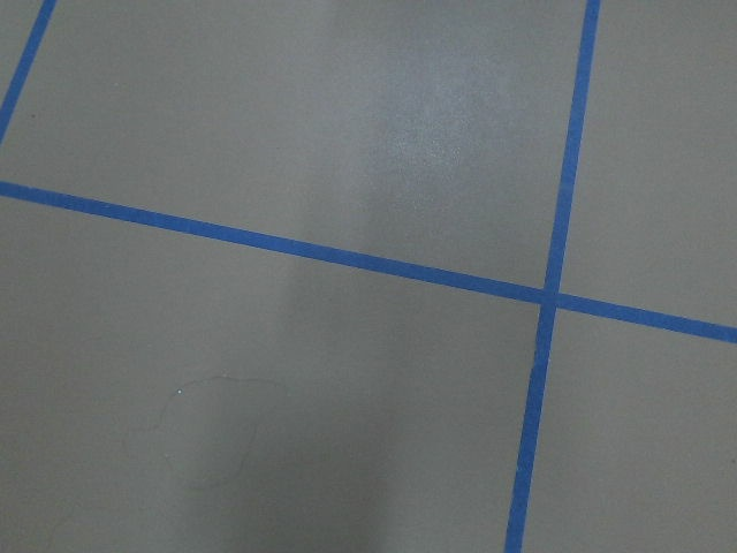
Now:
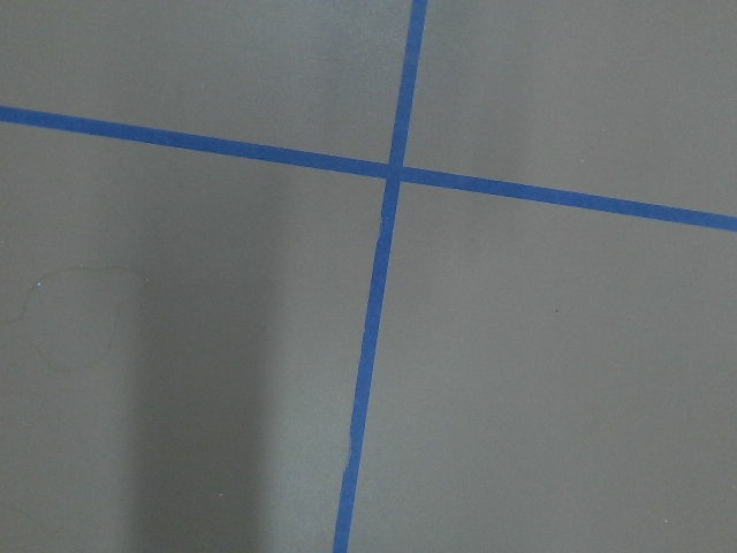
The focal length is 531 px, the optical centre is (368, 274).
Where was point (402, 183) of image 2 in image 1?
[558, 310]
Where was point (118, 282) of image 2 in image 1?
[260, 396]
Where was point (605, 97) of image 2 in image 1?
out of view
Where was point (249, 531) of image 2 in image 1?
out of view
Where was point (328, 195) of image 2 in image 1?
[481, 318]
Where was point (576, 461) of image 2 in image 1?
out of view
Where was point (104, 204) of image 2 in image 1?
[255, 314]
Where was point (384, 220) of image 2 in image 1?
[539, 348]
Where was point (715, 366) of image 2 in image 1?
out of view
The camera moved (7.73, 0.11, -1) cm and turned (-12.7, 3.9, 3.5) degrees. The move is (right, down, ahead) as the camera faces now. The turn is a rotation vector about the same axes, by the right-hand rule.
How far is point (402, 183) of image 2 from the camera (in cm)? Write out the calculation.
In image 1: (558, 310)
Lens distortion: small
Corrected for the turn = (558, 310) rotated by (12.7, -3.9, -3.5) degrees = (518, 182)
Disparity in x = 518 - 402 = 116 px
Pixels from centre = 518 - 368 = 150 px
Depth = (focal length · move right - pixels from centre · move ahead) / disparity = (531 · 7.73 - 150 · (-1)) / 116 = (4104.63 - (-150)) / 116 = 4254.63 / 116 = 36.7 cm
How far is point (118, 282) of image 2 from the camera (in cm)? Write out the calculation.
In image 1: (260, 396)
Lens distortion: small
Corrected for the turn = (260, 396) rotated by (12.7, -3.9, -3.5) degrees = (229, 285)
Disparity in x = 229 - 118 = 111 px
Pixels from centre = 229 - 368 = -139 px
Depth = (focal length · move right - pixels from centre · move ahead) / disparity = (531 · 7.73 - (-139) · (-1)) / 111 = (4104.63 - 139) / 111 = 3965.63 / 111 = 35.7 cm
